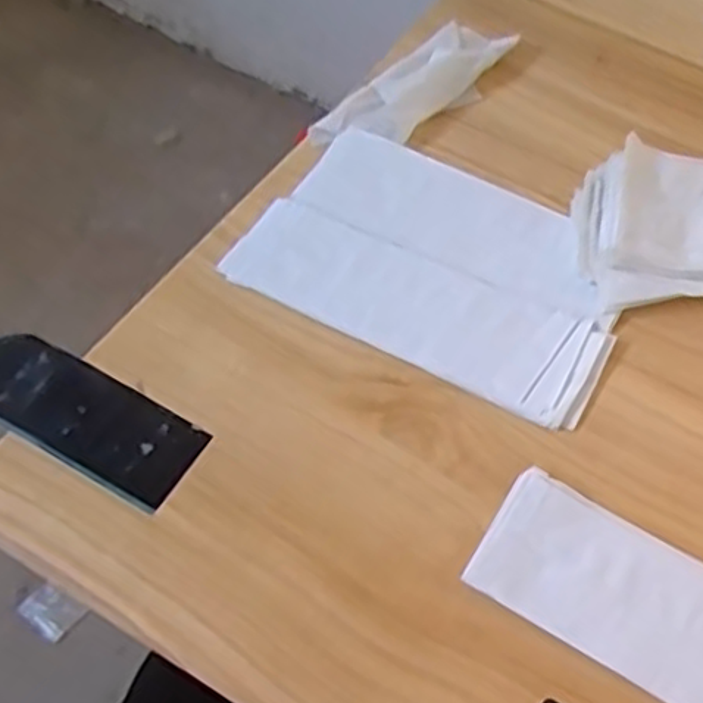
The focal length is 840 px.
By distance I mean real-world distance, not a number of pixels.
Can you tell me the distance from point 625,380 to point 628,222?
4.40 inches

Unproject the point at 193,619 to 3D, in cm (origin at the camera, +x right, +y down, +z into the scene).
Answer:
(-8.7, 15.5, 50.6)

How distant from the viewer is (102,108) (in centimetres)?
152.3

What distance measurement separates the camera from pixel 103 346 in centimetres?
60.6

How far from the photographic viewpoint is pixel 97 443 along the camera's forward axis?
56.7cm

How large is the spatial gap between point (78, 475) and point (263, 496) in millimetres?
114

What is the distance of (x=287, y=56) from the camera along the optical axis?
1459 millimetres

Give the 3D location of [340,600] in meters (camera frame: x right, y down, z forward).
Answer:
(-0.004, 0.144, 0.493)

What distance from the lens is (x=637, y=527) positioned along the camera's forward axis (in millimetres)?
484

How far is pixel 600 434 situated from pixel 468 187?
23.4 cm

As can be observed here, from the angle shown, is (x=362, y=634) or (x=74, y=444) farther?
(x=74, y=444)

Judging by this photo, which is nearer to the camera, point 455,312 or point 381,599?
point 381,599

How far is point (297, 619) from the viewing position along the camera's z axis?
0.49 metres

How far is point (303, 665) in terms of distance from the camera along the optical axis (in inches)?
19.03

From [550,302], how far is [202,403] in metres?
0.24

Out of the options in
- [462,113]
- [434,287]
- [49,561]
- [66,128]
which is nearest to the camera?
[49,561]

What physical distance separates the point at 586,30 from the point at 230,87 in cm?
90.0

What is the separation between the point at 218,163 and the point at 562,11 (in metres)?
0.82

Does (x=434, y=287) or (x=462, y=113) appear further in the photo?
(x=462, y=113)

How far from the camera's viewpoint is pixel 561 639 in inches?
18.27

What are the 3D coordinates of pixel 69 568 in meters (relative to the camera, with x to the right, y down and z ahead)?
(-0.160, 0.128, 0.534)

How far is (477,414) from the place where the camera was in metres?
0.55

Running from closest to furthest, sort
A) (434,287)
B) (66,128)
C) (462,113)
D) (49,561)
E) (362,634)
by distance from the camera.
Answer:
(362,634) < (49,561) < (434,287) < (462,113) < (66,128)
